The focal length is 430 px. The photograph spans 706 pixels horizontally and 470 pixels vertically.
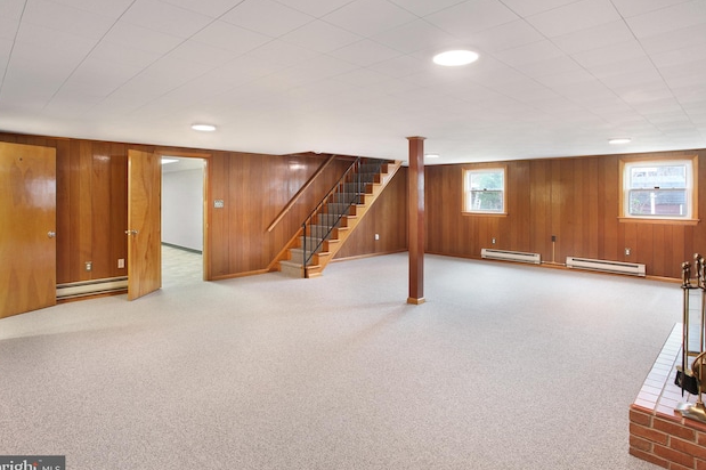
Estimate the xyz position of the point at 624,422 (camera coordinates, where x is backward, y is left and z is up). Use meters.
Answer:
(-2.58, -1.65, -1.14)

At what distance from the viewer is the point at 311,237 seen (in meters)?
8.28

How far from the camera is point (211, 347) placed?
12.7ft

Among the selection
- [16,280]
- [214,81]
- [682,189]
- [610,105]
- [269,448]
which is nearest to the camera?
[269,448]

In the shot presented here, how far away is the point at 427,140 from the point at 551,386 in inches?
148

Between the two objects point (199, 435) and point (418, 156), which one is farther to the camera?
point (418, 156)

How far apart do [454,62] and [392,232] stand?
26.1 feet

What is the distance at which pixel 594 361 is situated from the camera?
11.7 feet

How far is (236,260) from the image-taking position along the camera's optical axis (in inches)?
294

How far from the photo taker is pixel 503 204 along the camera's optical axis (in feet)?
29.6

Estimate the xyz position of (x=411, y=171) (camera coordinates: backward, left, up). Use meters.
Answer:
(-5.47, -0.75, 0.81)

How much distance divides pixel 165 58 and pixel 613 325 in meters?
4.82

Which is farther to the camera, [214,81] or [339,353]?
[339,353]

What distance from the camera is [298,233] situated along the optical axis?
8.41 m

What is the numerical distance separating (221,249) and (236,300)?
6.03 ft

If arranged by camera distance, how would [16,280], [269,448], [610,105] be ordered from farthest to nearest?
[16,280], [610,105], [269,448]

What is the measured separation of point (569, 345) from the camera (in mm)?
3944

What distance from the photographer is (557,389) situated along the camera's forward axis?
3029mm

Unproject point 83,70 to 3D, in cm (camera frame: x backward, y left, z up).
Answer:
(-273, 173, 106)

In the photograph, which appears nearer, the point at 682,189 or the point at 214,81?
the point at 214,81

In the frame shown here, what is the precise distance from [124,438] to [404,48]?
2.68 meters

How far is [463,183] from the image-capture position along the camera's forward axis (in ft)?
31.4

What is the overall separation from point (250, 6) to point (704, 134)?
5.82 m
